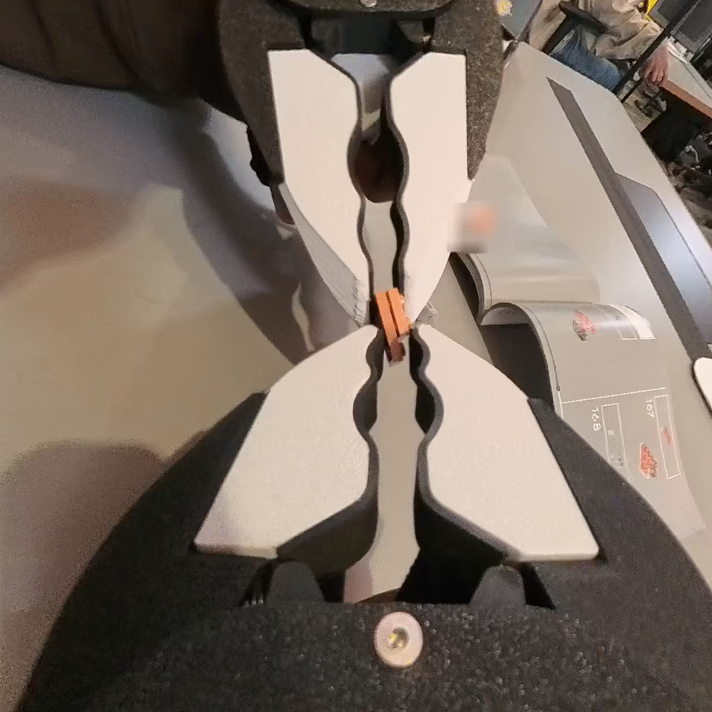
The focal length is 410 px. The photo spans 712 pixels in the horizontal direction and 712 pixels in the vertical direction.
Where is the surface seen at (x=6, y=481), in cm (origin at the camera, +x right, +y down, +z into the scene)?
(-11.5, 4.2, 14.9)

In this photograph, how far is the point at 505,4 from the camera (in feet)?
1.326

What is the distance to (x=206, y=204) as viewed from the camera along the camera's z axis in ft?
0.771

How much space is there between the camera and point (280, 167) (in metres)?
0.135

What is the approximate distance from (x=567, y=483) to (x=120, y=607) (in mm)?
73

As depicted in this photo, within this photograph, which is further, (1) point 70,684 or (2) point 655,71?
(2) point 655,71

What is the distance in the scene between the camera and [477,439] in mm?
82

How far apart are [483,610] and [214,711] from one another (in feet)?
0.107

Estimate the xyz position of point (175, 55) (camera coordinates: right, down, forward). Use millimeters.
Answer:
(-88, -152, 216)

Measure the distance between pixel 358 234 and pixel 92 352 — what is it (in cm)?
12.1

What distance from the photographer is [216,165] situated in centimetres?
25.2

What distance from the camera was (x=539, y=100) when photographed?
509 millimetres

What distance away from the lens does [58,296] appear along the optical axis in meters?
0.184

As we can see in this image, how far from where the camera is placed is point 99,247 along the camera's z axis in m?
0.201

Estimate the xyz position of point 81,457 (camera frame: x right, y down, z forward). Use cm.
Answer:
(-9.8, 3.7, 16.0)

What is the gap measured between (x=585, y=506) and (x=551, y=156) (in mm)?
490

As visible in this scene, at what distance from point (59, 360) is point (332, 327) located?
4.62 inches

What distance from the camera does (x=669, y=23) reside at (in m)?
1.364

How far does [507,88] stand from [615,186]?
0.182m
